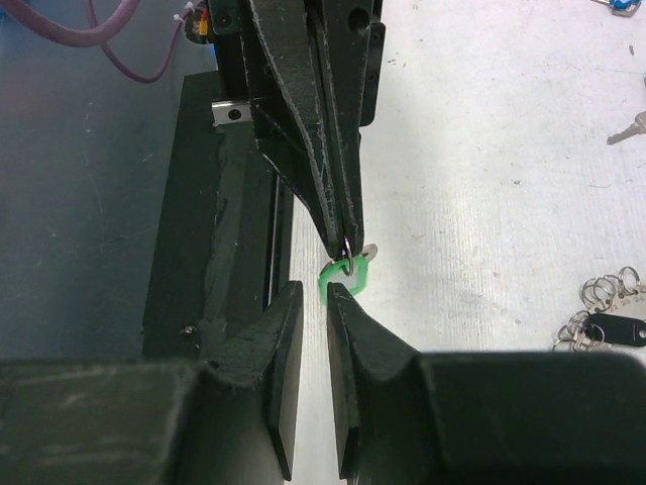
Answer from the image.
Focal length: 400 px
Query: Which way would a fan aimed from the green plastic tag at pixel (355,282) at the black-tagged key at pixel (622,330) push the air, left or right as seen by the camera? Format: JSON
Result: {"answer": "right"}
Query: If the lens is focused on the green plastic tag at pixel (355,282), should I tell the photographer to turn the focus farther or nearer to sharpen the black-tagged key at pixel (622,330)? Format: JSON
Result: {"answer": "farther"}
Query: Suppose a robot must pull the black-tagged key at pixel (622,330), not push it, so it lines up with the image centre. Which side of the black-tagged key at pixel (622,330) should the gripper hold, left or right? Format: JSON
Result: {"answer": "left"}
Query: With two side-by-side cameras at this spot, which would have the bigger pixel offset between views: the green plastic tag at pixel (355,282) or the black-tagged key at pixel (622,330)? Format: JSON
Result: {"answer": "the green plastic tag"}
